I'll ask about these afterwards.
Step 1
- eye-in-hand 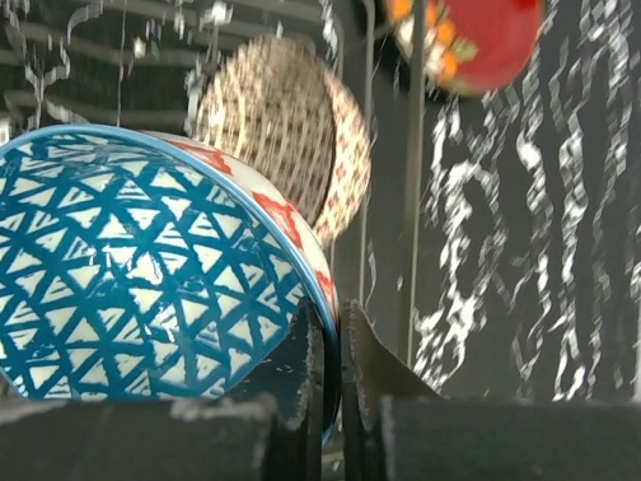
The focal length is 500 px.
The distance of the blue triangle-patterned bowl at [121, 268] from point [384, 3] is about 27.2 cm.
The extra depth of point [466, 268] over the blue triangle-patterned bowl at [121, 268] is 23.2 cm.
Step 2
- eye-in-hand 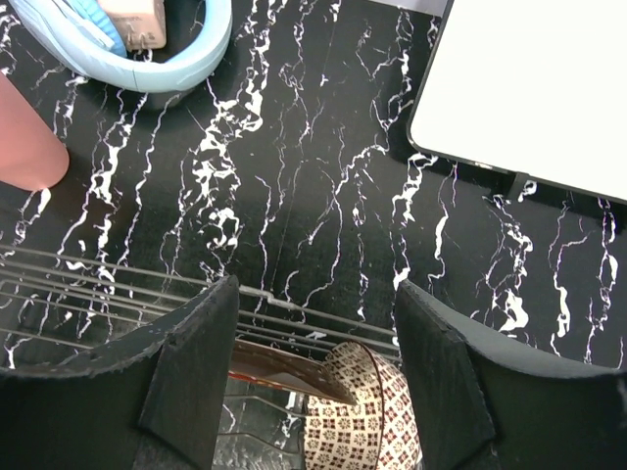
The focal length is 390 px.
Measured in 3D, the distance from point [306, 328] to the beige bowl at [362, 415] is 11.0 cm.
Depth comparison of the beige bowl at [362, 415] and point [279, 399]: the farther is point [279, 399].
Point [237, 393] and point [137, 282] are 14.3 cm apart.
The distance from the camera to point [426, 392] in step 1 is 8.2 cm.
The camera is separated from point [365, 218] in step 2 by 40.8 cm.
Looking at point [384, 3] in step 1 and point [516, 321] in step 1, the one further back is point [516, 321] in step 1.
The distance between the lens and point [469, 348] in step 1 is 41.3 cm.
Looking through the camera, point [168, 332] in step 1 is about 18.1 cm away.
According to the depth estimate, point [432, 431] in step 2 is 10.1 cm from the camera.
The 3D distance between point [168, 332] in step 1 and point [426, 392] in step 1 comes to 12.2 cm.
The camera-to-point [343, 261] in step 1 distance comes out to 36.2 cm.
